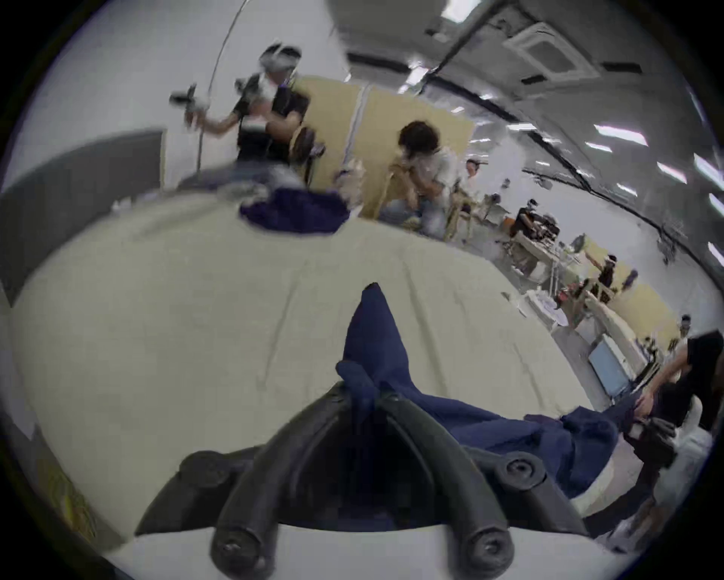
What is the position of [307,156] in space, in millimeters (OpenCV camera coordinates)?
(-438, -1081, 1478)

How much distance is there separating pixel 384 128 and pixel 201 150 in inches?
58.91

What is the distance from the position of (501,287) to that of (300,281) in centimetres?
81.0

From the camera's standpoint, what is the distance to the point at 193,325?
0.287 metres

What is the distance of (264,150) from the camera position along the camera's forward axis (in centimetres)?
95.7

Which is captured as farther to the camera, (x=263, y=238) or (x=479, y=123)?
(x=479, y=123)

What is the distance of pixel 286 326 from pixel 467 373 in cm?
34.7

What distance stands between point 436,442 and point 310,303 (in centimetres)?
37.4

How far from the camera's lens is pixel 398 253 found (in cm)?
73.8

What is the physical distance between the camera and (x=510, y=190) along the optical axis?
612.6 centimetres

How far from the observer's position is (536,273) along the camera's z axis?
2.935 meters

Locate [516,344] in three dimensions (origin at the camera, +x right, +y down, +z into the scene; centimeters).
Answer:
(43.1, 15.0, 48.5)

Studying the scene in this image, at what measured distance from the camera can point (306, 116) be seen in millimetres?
1394

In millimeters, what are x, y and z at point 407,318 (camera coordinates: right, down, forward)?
(99, 59, 455)

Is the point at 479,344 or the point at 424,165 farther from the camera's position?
the point at 424,165

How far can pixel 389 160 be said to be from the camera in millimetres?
1649

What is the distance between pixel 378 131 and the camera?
4.970 feet

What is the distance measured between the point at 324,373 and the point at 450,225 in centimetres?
146.6

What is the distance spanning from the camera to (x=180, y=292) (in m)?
0.328

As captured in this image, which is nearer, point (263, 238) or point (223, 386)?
point (223, 386)

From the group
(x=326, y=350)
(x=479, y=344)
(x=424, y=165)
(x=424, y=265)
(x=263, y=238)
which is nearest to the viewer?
(x=326, y=350)

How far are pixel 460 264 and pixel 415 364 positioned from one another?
0.629m

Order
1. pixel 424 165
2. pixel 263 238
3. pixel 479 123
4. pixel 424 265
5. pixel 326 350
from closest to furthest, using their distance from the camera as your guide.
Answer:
1. pixel 326 350
2. pixel 263 238
3. pixel 424 265
4. pixel 424 165
5. pixel 479 123
